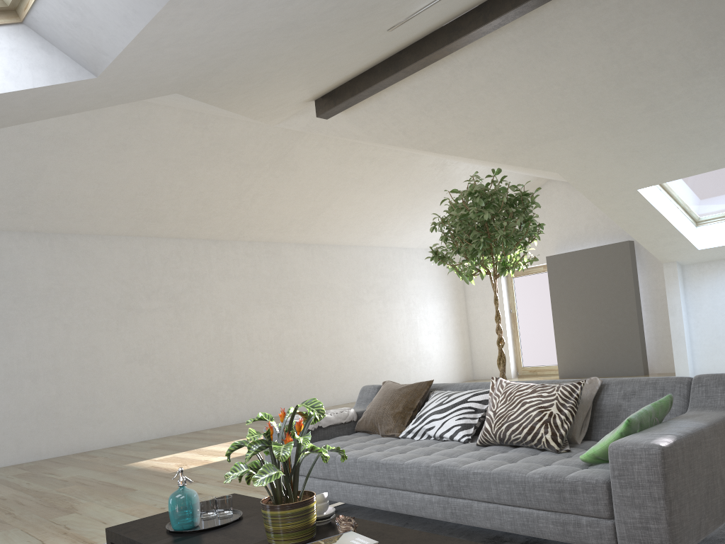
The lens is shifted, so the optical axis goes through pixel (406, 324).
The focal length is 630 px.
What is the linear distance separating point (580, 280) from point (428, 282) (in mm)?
3047

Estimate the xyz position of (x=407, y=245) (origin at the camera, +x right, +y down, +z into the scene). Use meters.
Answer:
(0.03, -1.52, 12.16)

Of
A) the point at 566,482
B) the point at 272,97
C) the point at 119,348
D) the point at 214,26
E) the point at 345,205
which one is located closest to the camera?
the point at 566,482

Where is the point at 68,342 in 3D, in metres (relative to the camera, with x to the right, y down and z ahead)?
(-4.24, 0.23, 7.88)

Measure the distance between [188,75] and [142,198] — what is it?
4485 mm

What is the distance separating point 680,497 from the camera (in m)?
2.17

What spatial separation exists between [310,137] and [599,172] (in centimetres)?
357

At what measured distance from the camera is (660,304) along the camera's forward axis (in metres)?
10.4

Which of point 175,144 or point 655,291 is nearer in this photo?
point 175,144

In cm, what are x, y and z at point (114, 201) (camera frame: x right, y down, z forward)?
(-359, -151, 774)

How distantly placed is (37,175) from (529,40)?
5341mm

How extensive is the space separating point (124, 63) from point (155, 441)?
20.0ft

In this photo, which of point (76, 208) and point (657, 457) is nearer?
point (657, 457)

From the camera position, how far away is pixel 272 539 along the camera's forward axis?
2136 mm

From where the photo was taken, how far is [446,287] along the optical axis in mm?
12960

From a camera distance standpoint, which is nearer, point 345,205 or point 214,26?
point 214,26

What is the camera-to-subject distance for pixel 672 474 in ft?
7.05

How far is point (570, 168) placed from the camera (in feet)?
24.1

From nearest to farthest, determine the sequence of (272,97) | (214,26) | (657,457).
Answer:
1. (657,457)
2. (214,26)
3. (272,97)

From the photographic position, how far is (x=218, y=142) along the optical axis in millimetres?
7422

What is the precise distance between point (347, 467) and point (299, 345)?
7.16 meters

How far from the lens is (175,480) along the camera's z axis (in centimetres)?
532

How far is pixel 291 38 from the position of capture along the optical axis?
12.9 ft
